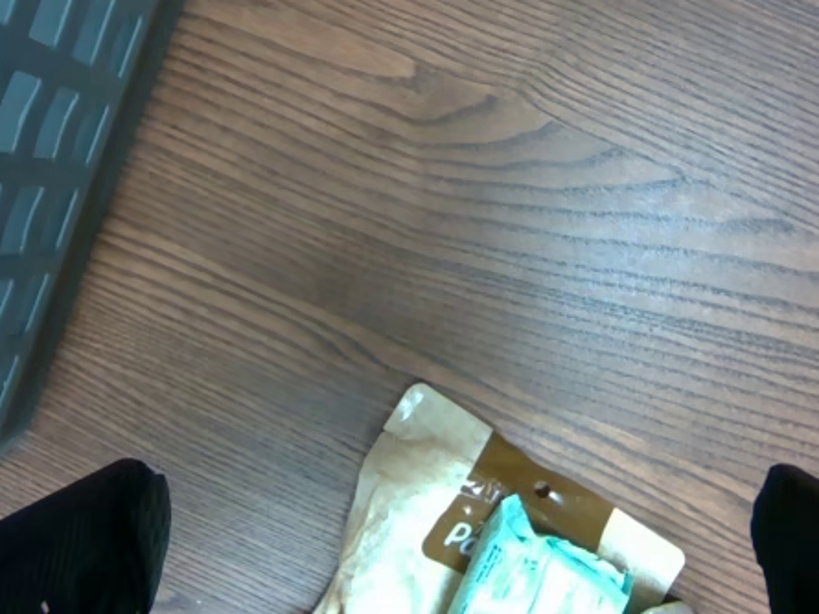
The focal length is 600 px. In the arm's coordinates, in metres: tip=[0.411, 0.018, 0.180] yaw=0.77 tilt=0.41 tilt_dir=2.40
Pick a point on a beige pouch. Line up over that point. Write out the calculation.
Beige pouch: pixel (446, 467)
Going straight down, the gripper lands at: (454, 338)
Offset right in the picture ~ -0.003 m
Offset up in the picture ~ -0.056 m
Picture right, in the arm's axes = (cos(yaw), sin(yaw)) = (cos(0.77), sin(0.77)) = (0.718, 0.696)
Picture up, in the arm's axes = (-sin(yaw), cos(yaw)) = (-0.696, 0.718)
Move = offset right * picture right + offset up * picture up = -0.003 * (0.718, 0.696) + (-0.056) * (-0.696, 0.718) = (0.037, -0.042) m
Goal = tip + move = (0.411, 0.018) + (0.037, -0.042) = (0.448, -0.024) m
Distance to move = sqrt(0.037**2 + (-0.042)**2) = 0.056 m
Lined up to begin with (within 0.02 m)? 0.056 >= 0.02, so no
